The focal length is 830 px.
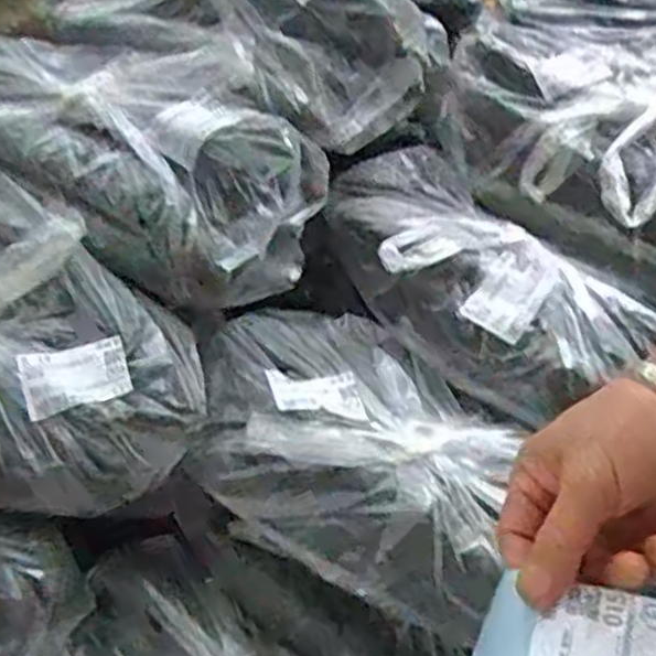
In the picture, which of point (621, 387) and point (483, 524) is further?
point (483, 524)

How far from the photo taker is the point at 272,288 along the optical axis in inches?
25.91

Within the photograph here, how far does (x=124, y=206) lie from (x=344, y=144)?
196mm

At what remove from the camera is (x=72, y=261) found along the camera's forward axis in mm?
593

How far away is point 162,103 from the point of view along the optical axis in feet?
2.136

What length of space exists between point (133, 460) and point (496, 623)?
271 millimetres

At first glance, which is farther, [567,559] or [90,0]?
[90,0]

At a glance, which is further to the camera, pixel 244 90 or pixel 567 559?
pixel 244 90

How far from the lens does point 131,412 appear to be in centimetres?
54.8

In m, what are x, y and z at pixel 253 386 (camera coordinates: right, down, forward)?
(-0.053, 0.041, 0.588)

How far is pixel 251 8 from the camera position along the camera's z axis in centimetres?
70.8

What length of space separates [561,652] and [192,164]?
434 mm

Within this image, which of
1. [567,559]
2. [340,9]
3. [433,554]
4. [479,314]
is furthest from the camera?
[340,9]

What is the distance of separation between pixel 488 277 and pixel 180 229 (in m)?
0.237

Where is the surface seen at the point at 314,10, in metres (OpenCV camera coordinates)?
(-0.011, -0.269, 0.701)

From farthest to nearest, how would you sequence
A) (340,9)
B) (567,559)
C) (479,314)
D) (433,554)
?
(340,9) → (479,314) → (433,554) → (567,559)

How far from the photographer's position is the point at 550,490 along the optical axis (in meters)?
0.364

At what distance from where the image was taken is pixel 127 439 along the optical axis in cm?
54.3

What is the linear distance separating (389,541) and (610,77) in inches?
16.84

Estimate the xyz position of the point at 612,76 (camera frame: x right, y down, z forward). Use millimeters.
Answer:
(239, -211, 688)

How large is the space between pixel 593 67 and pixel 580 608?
509 mm

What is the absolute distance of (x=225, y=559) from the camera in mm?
604

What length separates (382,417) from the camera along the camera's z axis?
1.924 ft
